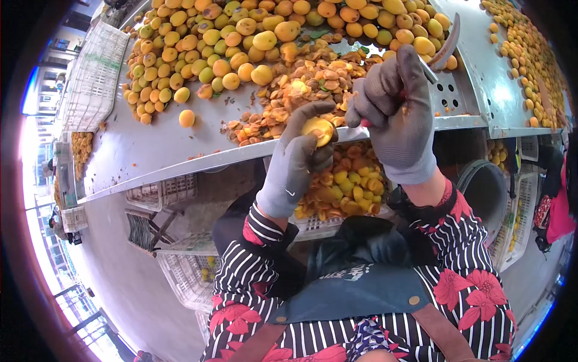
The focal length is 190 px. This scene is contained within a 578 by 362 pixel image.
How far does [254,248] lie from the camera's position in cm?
26.0

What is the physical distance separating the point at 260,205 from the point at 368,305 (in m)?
0.209

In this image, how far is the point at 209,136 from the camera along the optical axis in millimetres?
437

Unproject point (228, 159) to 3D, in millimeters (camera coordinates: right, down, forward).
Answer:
(-136, -30, 336)

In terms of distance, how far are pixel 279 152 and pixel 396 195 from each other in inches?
7.28

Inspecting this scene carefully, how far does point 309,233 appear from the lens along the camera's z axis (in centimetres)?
53.9

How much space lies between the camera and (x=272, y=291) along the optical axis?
1.080 feet

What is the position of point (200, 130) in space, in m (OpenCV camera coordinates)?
(-0.264, -0.118, 0.432)

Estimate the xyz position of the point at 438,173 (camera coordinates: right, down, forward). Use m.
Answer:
(0.171, -0.001, 0.181)

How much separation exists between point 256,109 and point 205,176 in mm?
641

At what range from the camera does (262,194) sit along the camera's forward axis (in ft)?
0.796

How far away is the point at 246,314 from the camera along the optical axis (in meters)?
0.187

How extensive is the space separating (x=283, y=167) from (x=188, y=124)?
1.024ft

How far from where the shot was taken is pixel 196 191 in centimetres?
87.4

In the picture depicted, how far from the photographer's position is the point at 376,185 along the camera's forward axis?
0.502 meters

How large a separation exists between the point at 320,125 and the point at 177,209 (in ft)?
3.338

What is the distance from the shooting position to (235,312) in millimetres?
203

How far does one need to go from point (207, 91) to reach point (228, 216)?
0.289m
